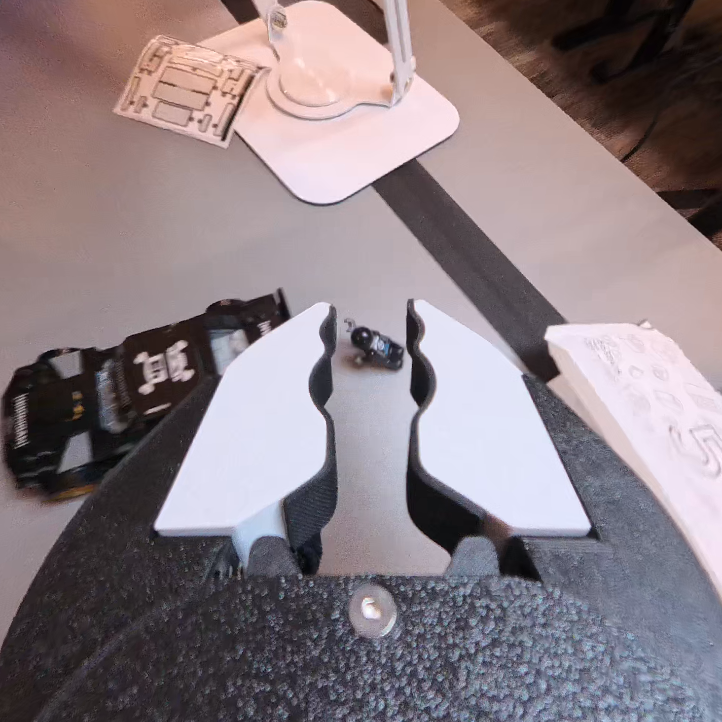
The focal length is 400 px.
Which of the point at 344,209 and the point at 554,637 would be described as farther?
the point at 344,209

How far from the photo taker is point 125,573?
6.1cm

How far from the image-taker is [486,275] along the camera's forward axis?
11.11 inches

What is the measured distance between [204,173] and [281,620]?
335 mm

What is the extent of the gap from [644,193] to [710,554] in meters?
0.28

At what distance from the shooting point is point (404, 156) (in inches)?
12.27

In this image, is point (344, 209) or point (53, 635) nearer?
point (53, 635)

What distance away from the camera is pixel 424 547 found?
0.23 m

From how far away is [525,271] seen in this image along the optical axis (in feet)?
0.93

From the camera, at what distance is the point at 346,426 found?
0.810 ft

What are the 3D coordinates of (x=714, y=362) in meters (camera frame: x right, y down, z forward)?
(0.241, -0.001, 0.263)

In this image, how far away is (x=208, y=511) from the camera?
2.67 inches

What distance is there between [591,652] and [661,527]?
0.03m

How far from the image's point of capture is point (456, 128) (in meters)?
0.32

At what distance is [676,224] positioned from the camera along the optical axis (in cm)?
29.9

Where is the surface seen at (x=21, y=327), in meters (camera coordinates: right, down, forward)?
(-0.219, -0.025, 0.264)

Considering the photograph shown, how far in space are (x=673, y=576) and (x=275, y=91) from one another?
0.40 metres

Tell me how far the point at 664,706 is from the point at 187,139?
0.39 m

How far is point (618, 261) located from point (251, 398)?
0.31 metres

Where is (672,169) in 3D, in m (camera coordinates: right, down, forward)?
(1.023, -0.635, 1.218)
